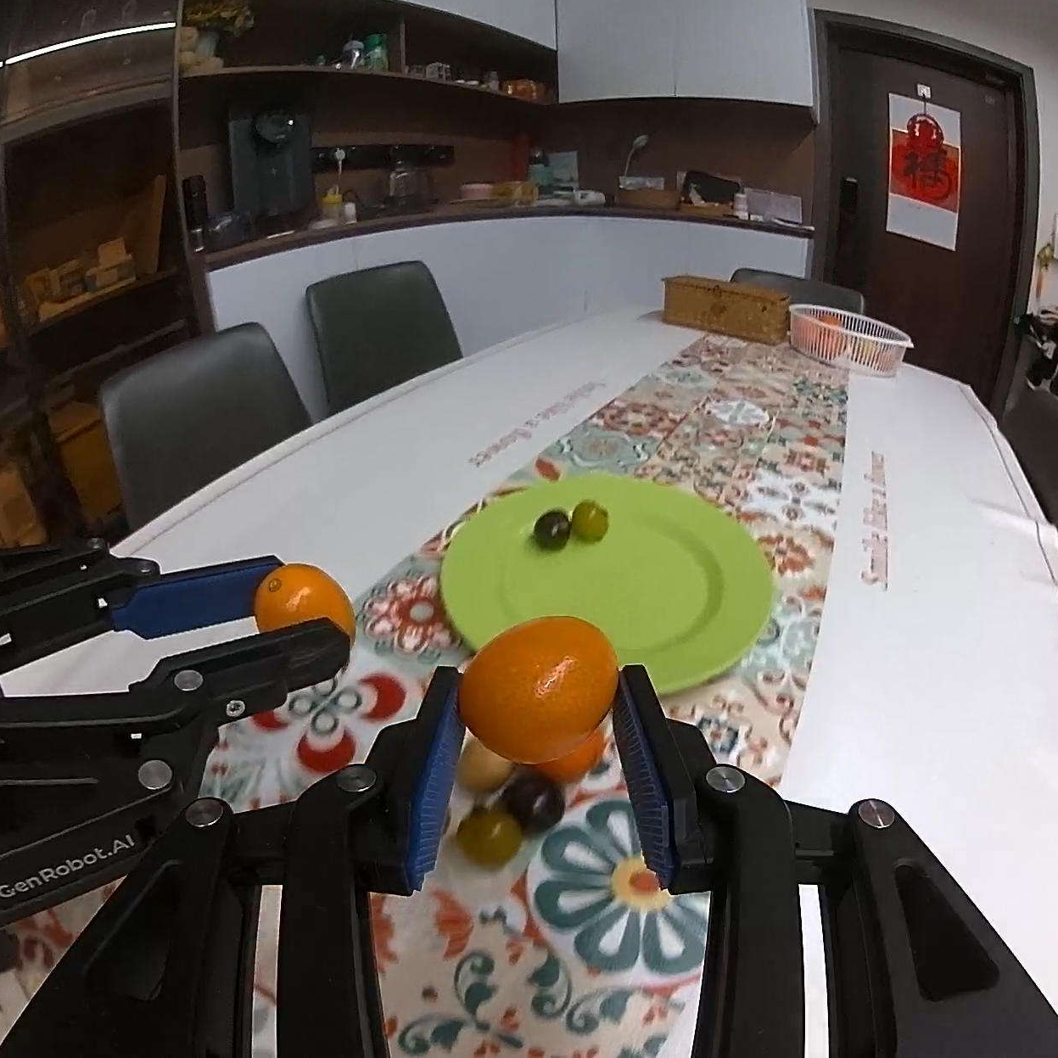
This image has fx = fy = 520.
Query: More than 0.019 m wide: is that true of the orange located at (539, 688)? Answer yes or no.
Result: Yes
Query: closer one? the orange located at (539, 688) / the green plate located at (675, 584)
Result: orange
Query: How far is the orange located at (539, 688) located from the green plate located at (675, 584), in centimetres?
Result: 25.7
